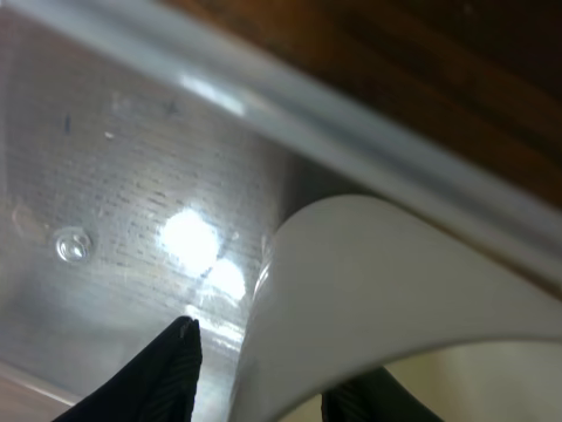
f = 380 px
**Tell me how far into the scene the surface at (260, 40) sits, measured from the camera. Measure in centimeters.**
roughly 11.9 cm

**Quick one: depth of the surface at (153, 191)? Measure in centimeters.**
roughly 13.7 cm

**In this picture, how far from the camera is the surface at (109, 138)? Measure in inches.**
roughly 5.1 in

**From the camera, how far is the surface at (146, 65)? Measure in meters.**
roughly 0.121 m

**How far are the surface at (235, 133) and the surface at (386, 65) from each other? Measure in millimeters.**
roughly 53 mm

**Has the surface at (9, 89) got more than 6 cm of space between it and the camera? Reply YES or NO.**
YES

